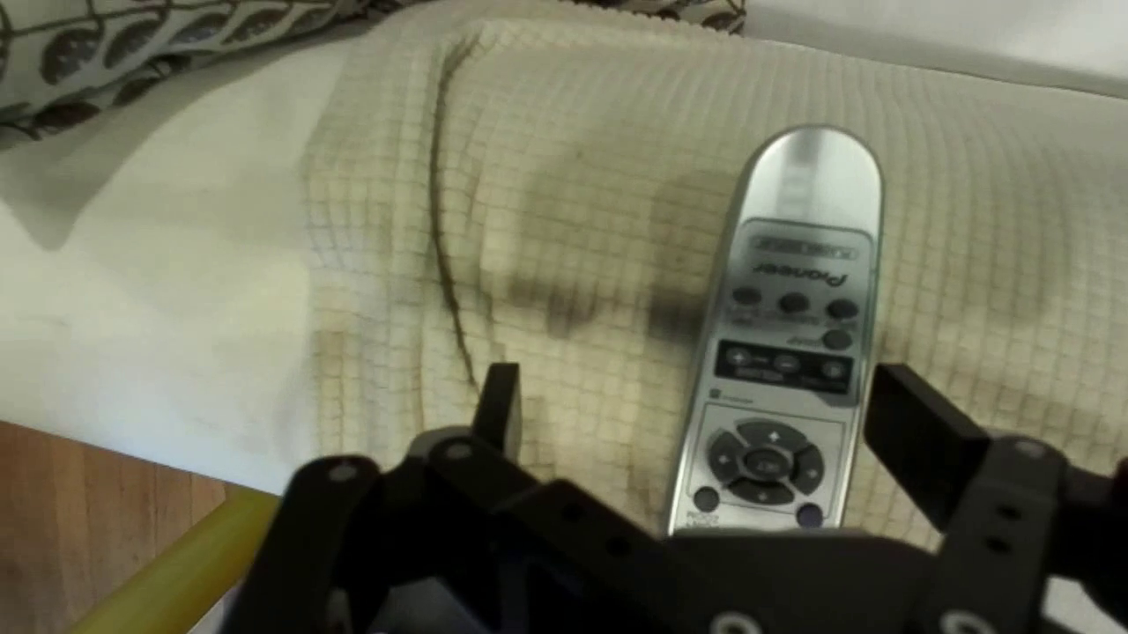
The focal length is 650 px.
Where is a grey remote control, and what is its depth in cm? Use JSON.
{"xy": [784, 387], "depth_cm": 17.1}
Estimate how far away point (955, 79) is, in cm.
30.5
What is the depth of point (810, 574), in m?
0.09
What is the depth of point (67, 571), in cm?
116.2
